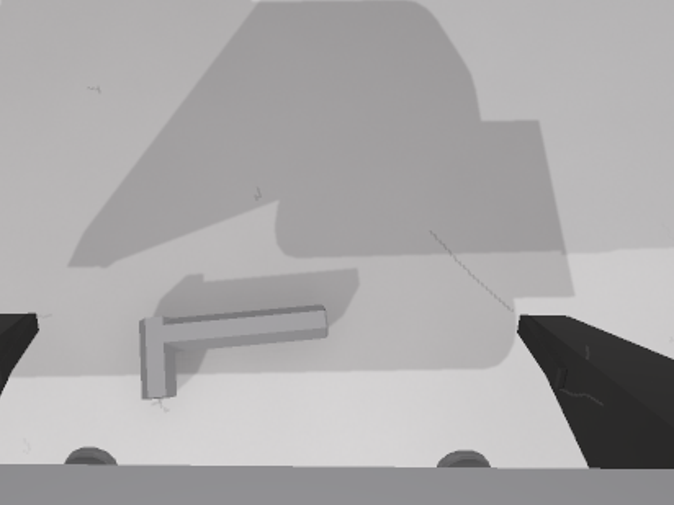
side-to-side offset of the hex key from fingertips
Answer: left: 0.011 metres
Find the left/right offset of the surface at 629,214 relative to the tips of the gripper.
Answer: right: 0.076 metres
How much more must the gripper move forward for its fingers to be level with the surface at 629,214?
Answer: 0.025 metres
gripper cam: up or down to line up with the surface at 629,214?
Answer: up
